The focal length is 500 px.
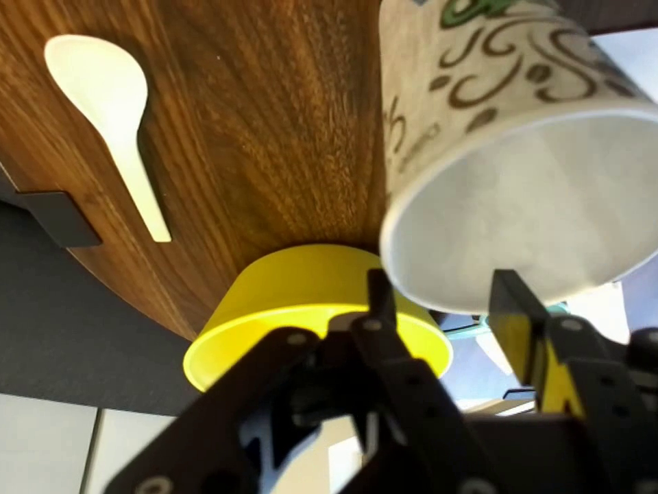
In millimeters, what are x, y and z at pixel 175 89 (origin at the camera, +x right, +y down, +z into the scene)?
(-69, -71, 230)

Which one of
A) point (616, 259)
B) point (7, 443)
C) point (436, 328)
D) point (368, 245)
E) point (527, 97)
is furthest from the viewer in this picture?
point (7, 443)

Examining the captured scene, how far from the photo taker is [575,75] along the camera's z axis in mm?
110

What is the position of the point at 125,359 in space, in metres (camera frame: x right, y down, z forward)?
(-0.534, 0.296, 1.348)

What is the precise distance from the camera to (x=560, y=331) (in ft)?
0.397

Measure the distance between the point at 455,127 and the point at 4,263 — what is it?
1.339 metres

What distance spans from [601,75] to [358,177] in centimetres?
17.6

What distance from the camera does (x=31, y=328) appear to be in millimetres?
1224

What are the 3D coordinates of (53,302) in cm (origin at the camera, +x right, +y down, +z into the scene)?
(-66.6, 13.6, 124.9)

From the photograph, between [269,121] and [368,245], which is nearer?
[269,121]

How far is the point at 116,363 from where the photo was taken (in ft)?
4.379

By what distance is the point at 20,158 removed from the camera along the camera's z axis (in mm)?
262

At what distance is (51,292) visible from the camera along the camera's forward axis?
49.19 inches

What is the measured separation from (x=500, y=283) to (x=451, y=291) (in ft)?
0.062

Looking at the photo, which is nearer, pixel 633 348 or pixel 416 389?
pixel 416 389

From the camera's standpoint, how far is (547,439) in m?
0.088

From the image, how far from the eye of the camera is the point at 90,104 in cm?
22.6

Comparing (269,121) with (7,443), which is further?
(7,443)

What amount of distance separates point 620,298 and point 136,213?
37.6 cm

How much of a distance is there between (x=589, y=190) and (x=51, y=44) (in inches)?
8.11

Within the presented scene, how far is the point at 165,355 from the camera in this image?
4.634 ft

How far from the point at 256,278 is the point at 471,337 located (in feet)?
0.732

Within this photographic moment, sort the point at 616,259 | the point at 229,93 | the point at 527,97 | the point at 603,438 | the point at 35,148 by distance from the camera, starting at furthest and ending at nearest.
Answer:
the point at 35,148, the point at 229,93, the point at 616,259, the point at 527,97, the point at 603,438
